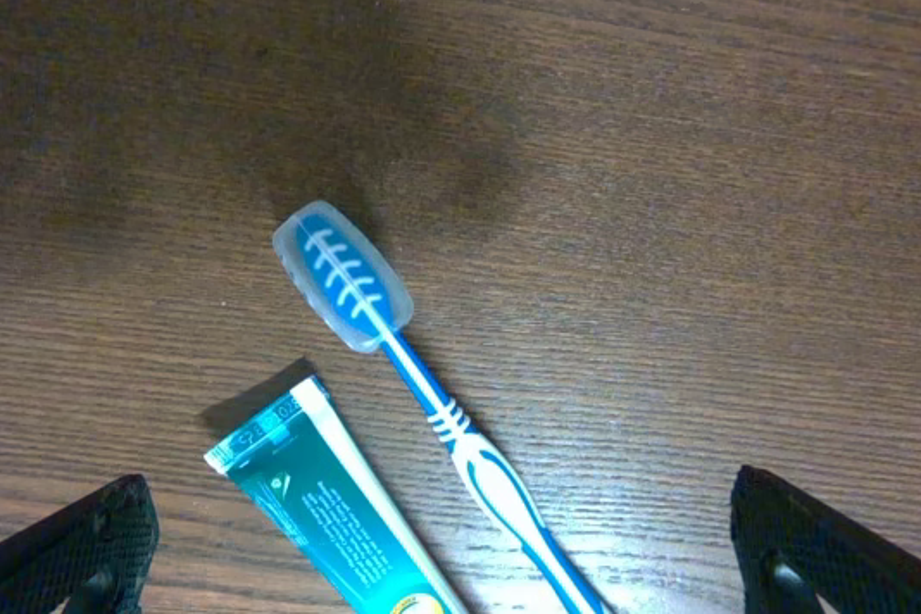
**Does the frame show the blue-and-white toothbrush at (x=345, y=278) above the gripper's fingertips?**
yes

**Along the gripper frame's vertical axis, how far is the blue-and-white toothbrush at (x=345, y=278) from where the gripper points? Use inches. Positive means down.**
-0.9

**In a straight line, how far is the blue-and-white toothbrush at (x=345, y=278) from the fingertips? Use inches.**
2.2

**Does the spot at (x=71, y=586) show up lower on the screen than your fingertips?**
yes

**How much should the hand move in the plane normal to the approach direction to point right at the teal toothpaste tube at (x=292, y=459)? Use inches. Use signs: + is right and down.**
(-1.3, 1.1)

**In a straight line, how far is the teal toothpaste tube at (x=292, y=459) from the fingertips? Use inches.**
2.4

